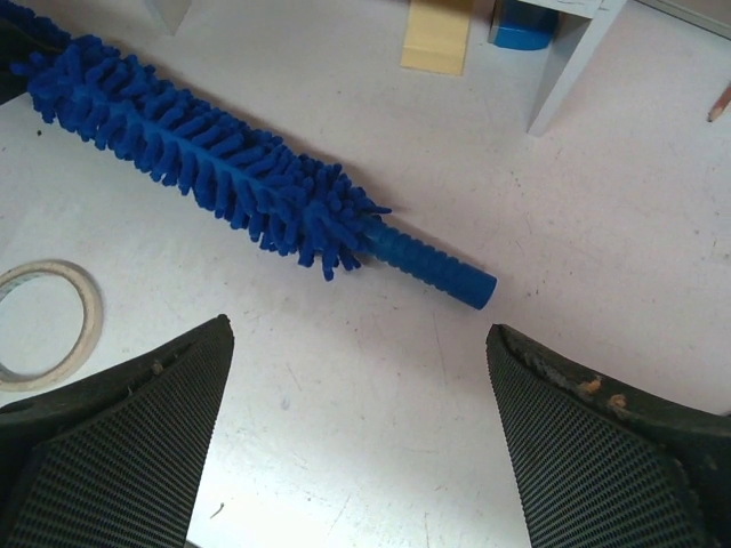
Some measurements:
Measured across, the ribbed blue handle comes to 2.1 cm.
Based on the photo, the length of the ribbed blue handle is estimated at 9.0 cm.
